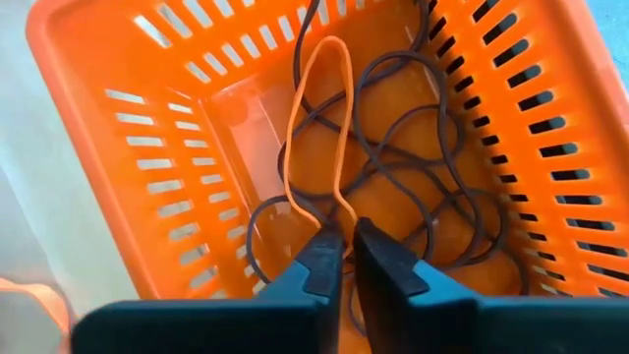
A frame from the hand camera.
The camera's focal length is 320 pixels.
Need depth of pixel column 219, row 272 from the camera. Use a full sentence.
From the viewpoint of this photo, pixel column 219, row 272 is 9.6 centimetres away.

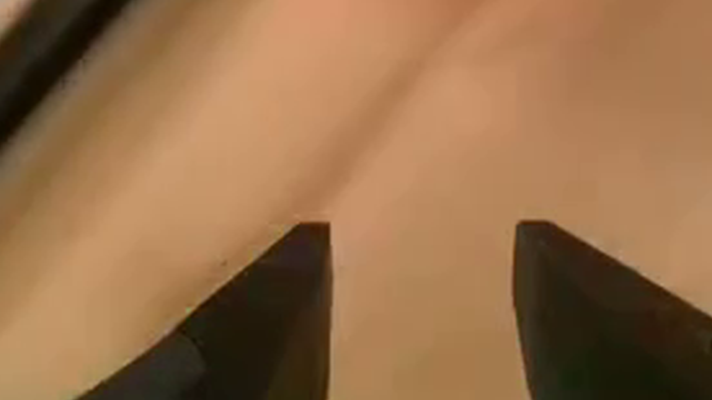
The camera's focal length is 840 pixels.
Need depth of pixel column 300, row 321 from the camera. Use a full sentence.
From the viewpoint of this photo, pixel column 300, row 321 is 7.8 centimetres away.

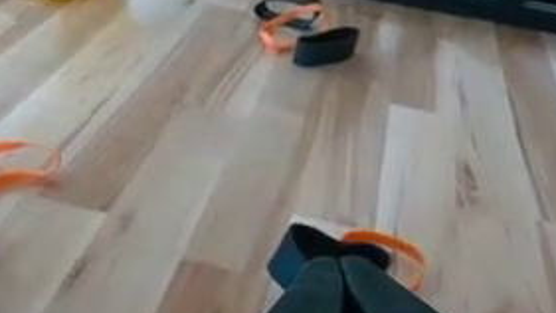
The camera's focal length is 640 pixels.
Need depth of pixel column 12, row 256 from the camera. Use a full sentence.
From the viewpoint of this photo, pixel column 12, row 256 is 28.6 centimetres away.

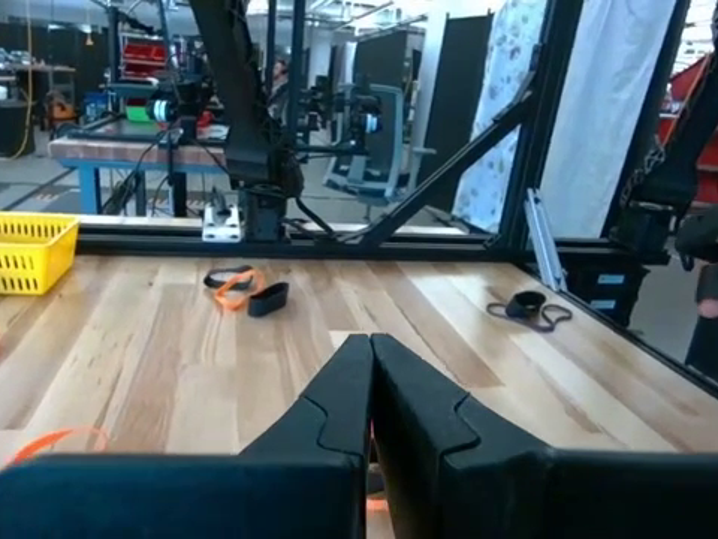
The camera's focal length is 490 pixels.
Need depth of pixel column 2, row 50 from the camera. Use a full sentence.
From the viewpoint of this photo, pixel column 2, row 50 is 409.8 centimetres away.

